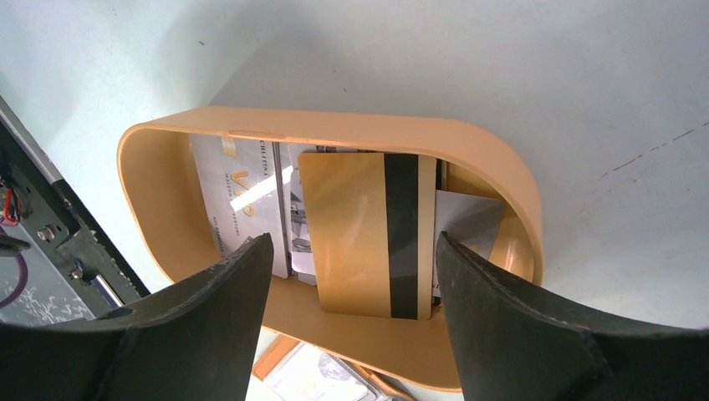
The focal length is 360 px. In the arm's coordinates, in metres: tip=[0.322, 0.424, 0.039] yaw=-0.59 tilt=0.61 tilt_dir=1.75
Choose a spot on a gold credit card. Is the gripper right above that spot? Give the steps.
Gold credit card: pixel (368, 190)
Spot straight below the gripper: (361, 233)
Gap right in the picture ≈ 0.003 m
Gap up in the picture ≈ 0.021 m
Picture right, in the arm's axes = (cos(yaw), sin(yaw)) = (cos(-0.59), sin(-0.59)) = (0.831, -0.556)
Picture up, in the arm's axes = (-sin(yaw), cos(yaw)) = (0.556, 0.831)
Move = gap right × picture right + gap up × picture up = 0.003 × (0.831, -0.556) + 0.021 × (0.556, 0.831) = (0.014, 0.016) m
Target = tip + move = (0.322, 0.424) + (0.014, 0.016) = (0.336, 0.440) m
Distance to move = √(0.014² + 0.016²) = 0.021 m
Lined up (within 0.02 m)? 0.021 ≥ 0.02, so no
